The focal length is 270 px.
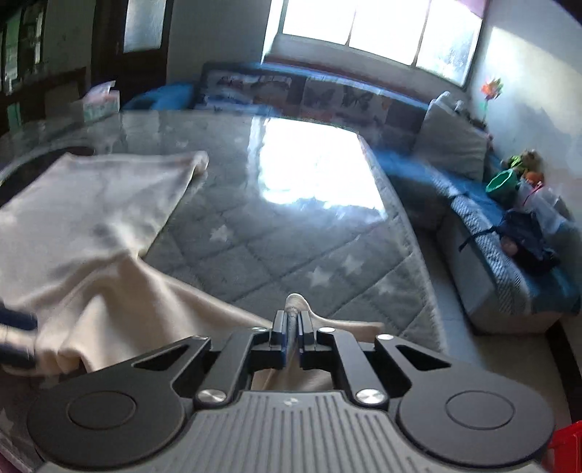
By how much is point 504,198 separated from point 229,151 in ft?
5.68

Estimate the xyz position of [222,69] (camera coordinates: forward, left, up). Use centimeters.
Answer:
(155.0, 48.0, 128.9)

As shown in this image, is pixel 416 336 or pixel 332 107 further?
pixel 332 107

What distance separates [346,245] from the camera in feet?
0.90

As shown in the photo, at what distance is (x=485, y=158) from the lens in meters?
1.62

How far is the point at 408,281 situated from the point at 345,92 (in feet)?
5.67

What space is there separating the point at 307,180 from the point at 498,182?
1.75 m

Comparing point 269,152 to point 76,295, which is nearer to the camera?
point 76,295

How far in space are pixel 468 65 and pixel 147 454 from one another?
131.91 inches

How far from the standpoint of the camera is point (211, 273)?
22.0cm

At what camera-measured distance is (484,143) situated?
5.159 feet

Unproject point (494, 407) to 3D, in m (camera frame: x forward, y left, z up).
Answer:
(0.044, -0.051, -0.039)

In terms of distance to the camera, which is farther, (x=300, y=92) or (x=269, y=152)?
(x=300, y=92)

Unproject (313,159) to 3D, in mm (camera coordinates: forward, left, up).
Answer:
(430, -37, 153)

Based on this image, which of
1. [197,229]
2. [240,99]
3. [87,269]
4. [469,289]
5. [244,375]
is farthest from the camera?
[240,99]

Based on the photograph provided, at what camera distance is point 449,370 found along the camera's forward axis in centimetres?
6.6

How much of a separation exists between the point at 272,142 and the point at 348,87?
1467 mm

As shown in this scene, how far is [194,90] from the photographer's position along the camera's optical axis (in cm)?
154.6

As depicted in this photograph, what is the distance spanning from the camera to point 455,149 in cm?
159.7

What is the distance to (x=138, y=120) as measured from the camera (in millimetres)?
496

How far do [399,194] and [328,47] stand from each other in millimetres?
1678

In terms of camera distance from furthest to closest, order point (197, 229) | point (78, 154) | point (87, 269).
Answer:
1. point (78, 154)
2. point (197, 229)
3. point (87, 269)

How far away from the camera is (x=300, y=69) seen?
5.519 feet
